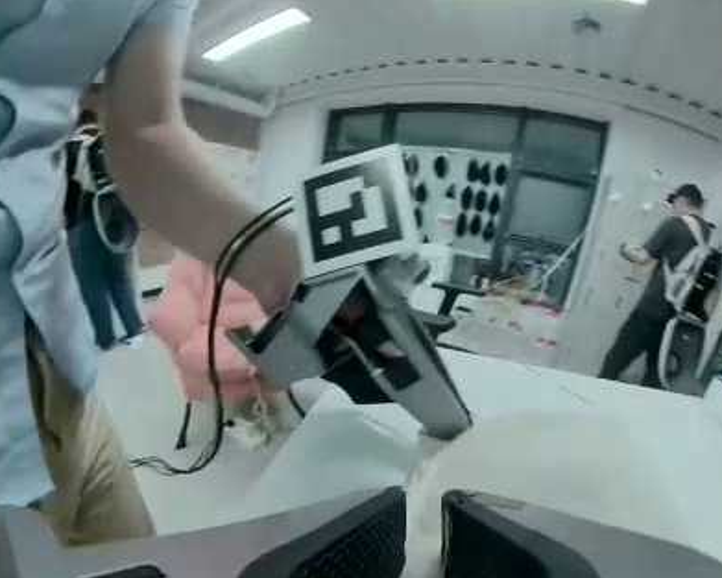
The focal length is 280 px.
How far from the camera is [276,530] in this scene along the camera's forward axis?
0.207ft

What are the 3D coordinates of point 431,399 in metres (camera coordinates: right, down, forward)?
(0.042, 0.067, 0.157)

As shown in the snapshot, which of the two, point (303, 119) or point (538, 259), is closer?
point (538, 259)

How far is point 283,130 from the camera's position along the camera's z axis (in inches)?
155.75

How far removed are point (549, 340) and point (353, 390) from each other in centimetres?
259.0

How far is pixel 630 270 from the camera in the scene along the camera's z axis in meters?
1.694

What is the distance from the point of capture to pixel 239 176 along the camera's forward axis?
12.997 feet

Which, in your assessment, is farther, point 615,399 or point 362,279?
point 615,399

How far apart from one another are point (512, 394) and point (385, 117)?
4.008m

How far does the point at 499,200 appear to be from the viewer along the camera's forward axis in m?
2.905

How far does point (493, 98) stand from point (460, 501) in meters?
3.805

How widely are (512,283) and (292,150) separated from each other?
3.356 m

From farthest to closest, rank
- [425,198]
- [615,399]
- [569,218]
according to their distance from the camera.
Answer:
[425,198]
[569,218]
[615,399]

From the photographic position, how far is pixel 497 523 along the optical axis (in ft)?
0.185

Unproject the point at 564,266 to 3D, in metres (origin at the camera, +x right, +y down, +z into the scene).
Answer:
(2.167, -0.341, 2.572)

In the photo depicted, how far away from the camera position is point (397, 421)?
0.738 ft

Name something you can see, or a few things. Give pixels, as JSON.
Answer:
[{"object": "towel", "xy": [569, 447]}]

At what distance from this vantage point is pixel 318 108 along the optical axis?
362.7 cm
